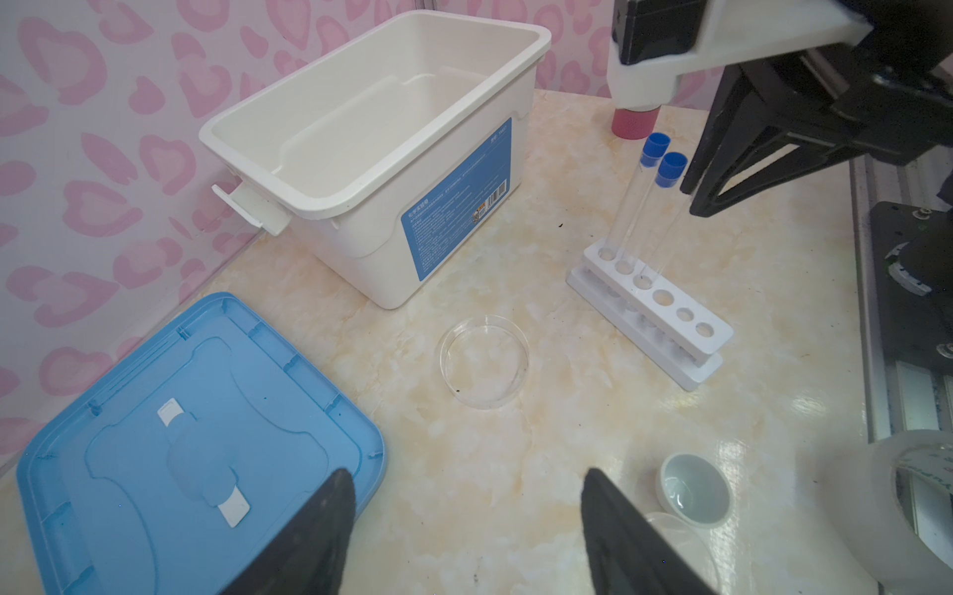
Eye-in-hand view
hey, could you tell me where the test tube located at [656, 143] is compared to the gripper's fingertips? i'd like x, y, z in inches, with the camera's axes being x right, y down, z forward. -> [5.5, -6.1, 5.7]
